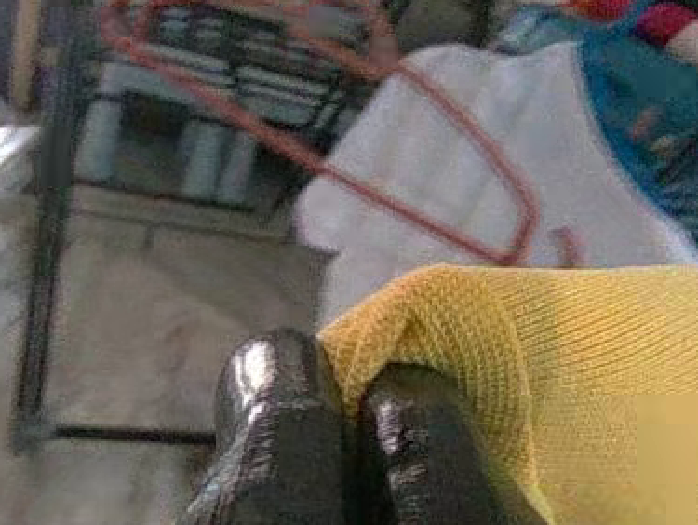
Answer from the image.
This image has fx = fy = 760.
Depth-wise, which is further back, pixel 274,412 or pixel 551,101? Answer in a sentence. Of pixel 274,412 and pixel 551,101, the one farther from the camera is pixel 551,101.
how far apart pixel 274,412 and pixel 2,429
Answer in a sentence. Between pixel 274,412 and pixel 2,429, the distance is 1.081 m.
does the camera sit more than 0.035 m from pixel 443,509 Yes.
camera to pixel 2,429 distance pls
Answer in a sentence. Looking through the camera, pixel 2,429 is about 1.016 m away.
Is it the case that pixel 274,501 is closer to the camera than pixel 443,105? Yes.
